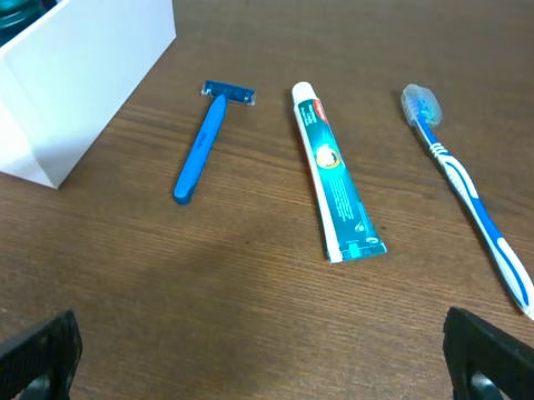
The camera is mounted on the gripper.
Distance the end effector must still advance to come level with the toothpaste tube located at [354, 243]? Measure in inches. 4.5in
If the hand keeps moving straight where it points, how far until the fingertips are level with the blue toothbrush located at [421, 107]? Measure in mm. 219mm
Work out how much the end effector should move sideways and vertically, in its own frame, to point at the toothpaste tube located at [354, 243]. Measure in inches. right 2.3in, down 1.7in
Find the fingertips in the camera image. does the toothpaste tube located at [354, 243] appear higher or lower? higher
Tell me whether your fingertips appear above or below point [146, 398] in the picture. above
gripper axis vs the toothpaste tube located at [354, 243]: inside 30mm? no
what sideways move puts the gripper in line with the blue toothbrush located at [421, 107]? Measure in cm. right 13.1cm
